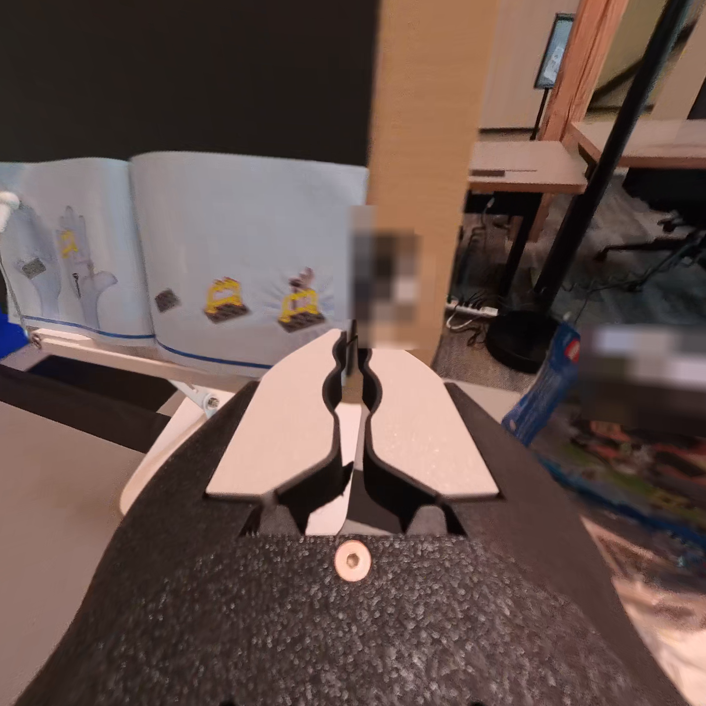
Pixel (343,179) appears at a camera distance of 0.137 m.
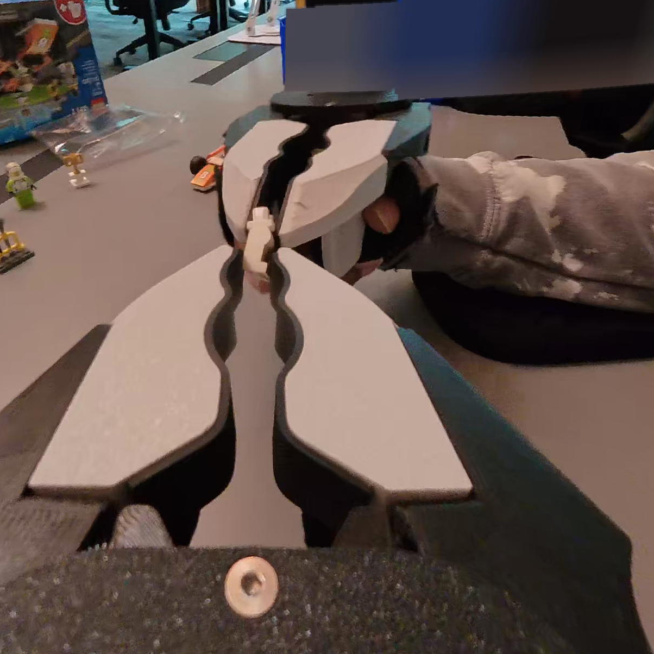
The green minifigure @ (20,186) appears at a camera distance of 0.365 m.
